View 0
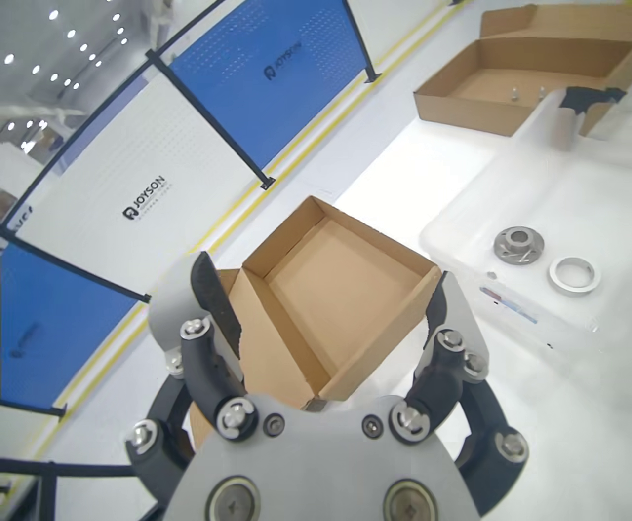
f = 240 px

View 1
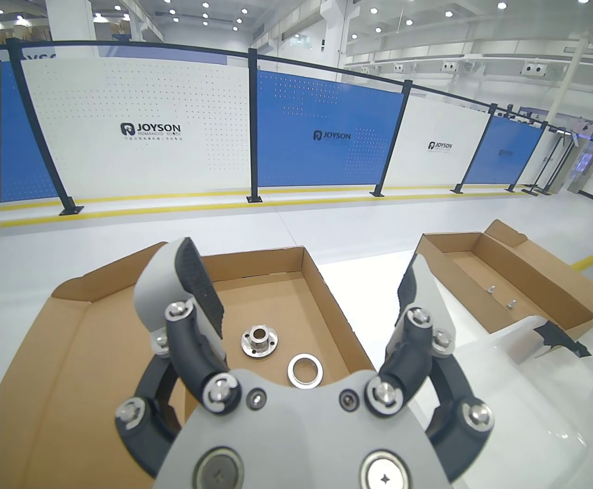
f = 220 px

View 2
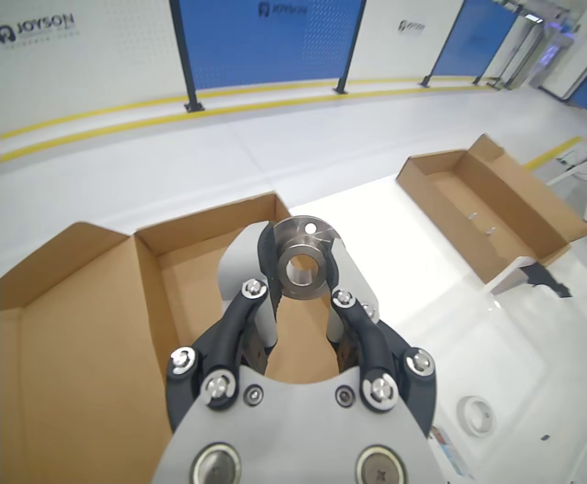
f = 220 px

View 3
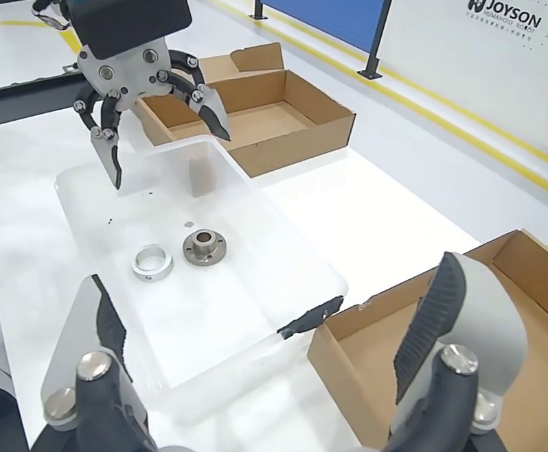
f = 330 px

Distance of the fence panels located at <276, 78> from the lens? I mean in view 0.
It's roughly 70.0 inches from the lens.

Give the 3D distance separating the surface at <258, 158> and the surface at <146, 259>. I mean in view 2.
Somewhere around 54.9 inches.

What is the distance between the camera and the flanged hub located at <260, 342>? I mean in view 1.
About 13.1 inches.

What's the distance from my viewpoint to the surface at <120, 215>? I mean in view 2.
The camera is 45.0 inches from the surface at <120, 215>.

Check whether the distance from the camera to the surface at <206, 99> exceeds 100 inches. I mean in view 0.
No.

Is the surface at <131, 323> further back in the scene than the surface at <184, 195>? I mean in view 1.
No.

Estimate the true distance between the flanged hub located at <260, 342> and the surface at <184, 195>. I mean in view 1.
About 76.5 inches.

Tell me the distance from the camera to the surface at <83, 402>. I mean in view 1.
Looks like 9.8 inches.

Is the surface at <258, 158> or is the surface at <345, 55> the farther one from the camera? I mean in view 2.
The surface at <345, 55> is further.

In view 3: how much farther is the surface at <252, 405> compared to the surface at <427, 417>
The surface at <252, 405> sits 9.6 inches further back.

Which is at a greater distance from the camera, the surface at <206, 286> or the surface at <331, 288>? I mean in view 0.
The surface at <331, 288> is farther.

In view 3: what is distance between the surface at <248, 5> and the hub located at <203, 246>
128.7 inches or so.

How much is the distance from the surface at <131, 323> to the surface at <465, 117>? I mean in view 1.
About 135.9 inches.

